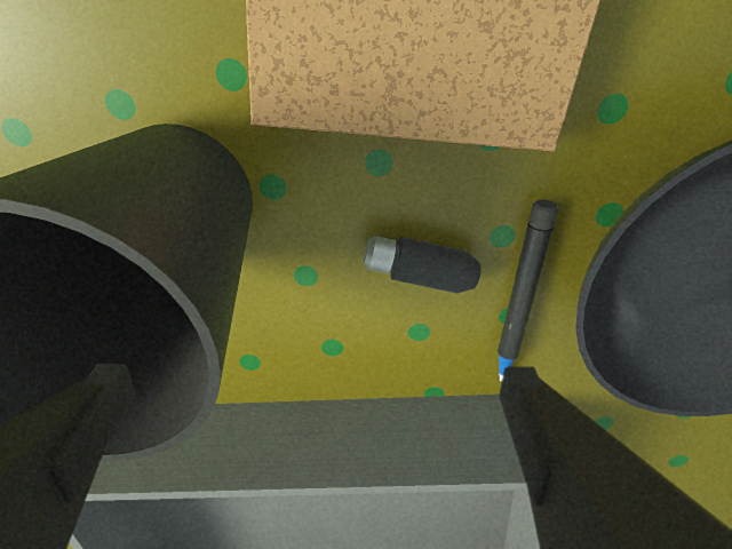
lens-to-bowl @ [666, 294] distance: 9.2 inches
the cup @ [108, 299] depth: 7.5 inches
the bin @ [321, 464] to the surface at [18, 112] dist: 8.1 inches
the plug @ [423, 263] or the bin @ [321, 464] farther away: the bin
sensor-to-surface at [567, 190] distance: 8.2 inches
